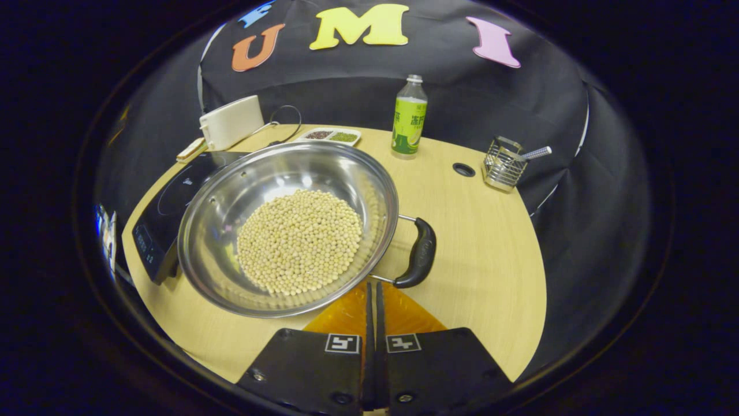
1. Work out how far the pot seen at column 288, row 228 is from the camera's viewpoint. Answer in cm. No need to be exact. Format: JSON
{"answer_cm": 22}
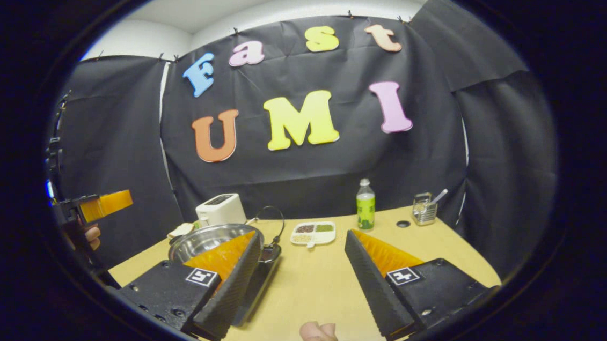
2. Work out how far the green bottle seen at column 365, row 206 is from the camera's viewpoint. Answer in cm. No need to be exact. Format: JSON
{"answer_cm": 53}
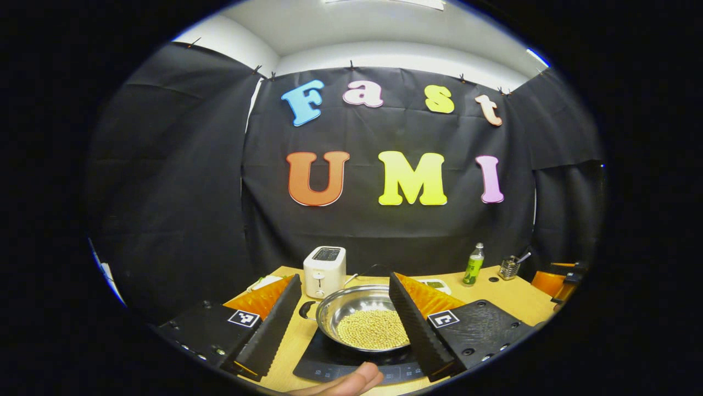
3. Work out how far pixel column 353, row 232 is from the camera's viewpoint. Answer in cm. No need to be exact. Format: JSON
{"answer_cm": 80}
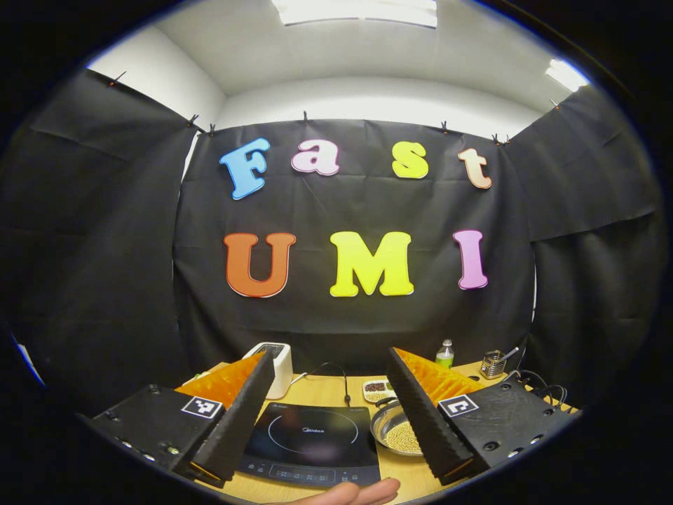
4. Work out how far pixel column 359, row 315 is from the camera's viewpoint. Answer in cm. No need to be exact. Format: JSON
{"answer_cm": 84}
